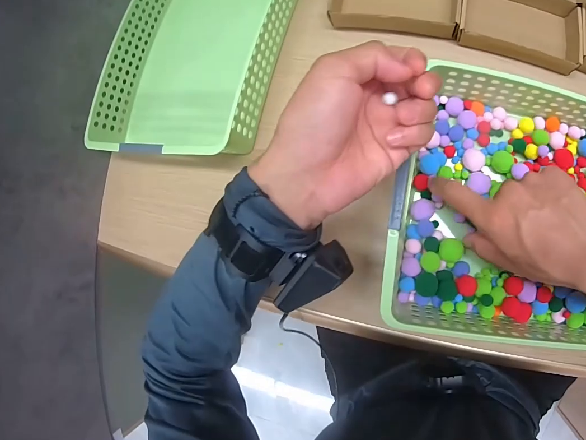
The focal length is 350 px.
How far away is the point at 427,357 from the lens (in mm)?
448

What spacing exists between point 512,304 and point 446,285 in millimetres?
74

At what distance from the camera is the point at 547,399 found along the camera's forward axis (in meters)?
0.424

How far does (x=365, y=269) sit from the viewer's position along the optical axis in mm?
381

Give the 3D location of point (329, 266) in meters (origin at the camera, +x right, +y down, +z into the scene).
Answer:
(0.025, 0.031, 0.229)

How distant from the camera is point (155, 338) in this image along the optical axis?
28.3 centimetres

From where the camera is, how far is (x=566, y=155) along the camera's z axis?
0.952 feet

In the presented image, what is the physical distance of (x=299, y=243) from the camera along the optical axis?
225 millimetres

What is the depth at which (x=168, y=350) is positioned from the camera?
0.912 ft

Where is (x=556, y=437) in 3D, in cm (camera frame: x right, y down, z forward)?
(89.7, 78.9, 77.3)

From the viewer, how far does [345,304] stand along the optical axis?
1.290ft

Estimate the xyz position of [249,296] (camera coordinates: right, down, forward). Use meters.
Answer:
(-0.034, 0.056, 0.257)

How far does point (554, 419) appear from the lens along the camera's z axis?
0.812 metres
